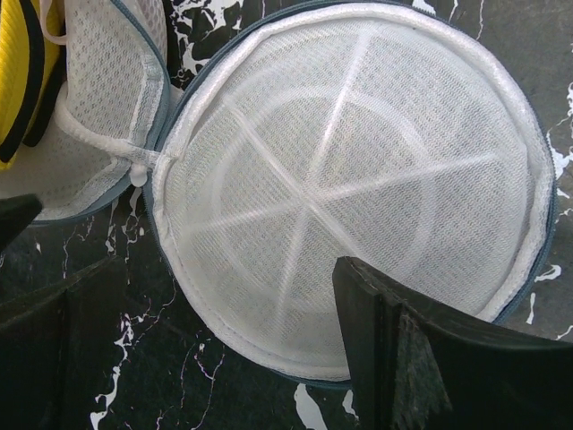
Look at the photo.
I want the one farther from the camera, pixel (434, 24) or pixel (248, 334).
It would be pixel (248, 334).
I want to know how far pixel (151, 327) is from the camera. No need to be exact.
Depth: 215 mm.
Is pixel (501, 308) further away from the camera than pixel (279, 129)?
no
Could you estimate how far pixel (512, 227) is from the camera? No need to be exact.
It's 141 mm away.
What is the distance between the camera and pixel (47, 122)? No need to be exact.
155 mm or so.
